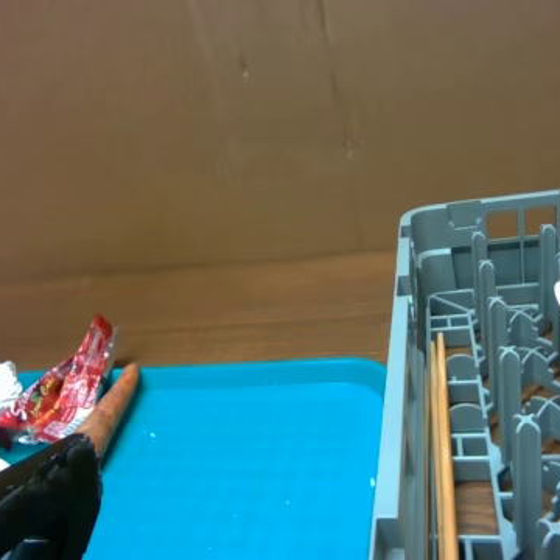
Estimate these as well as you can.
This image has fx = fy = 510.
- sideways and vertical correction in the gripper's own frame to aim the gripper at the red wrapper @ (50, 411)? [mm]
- left by 244mm; down by 207mm
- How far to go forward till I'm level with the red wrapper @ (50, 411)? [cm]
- 26.4cm
